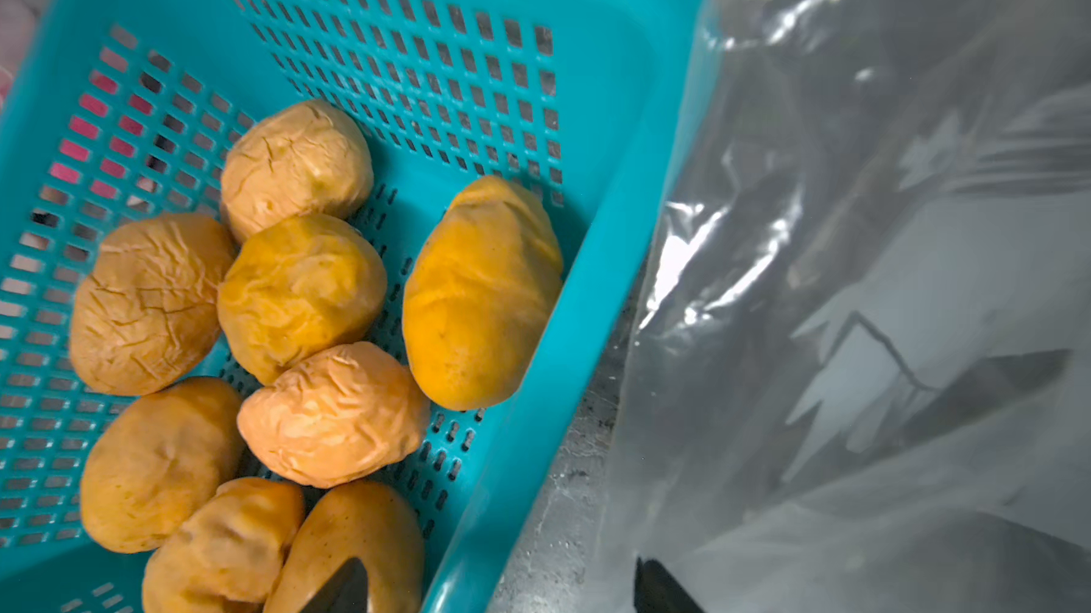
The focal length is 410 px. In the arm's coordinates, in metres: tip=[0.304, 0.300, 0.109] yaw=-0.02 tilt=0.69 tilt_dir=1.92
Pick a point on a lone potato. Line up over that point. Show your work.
Lone potato: pixel (480, 296)
Going straight down, the gripper lands at: (509, 577)
Offset right in the image: about -0.020 m
Offset up in the image: about 0.074 m
Image right, in the arm's axes = (cos(yaw), sin(yaw)) = (cos(-0.02), sin(-0.02)) = (1.000, -0.020)
Image up, in the arm's axes = (-sin(yaw), cos(yaw)) = (0.020, 1.000)
Move = offset right * image right + offset up * image up = -0.020 * (1.000, -0.020) + 0.074 * (0.020, 1.000) = (-0.019, 0.074) m
Target = tip + move = (0.304, 0.300) + (-0.019, 0.074) = (0.285, 0.374) m
Distance to move = sqrt((-0.019)^2 + 0.074^2) = 0.076 m
Already lined up (within 0.02 m)? 0.076 >= 0.02, so no
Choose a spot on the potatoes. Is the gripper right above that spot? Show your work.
Potatoes: pixel (301, 296)
Going straight down, the gripper lands at: (509, 577)
Offset right in the image: about -0.104 m
Offset up in the image: about 0.082 m
Image right, in the arm's axes = (cos(yaw), sin(yaw)) = (cos(-0.02), sin(-0.02)) = (1.000, -0.020)
Image up, in the arm's axes = (-sin(yaw), cos(yaw)) = (0.020, 1.000)
Move = offset right * image right + offset up * image up = -0.104 * (1.000, -0.020) + 0.082 * (0.020, 1.000) = (-0.102, 0.084) m
Target = tip + move = (0.304, 0.300) + (-0.102, 0.084) = (0.202, 0.384) m
Distance to move = sqrt((-0.102)^2 + 0.084^2) = 0.132 m
Lined up (within 0.02 m)? 0.132 >= 0.02, so no
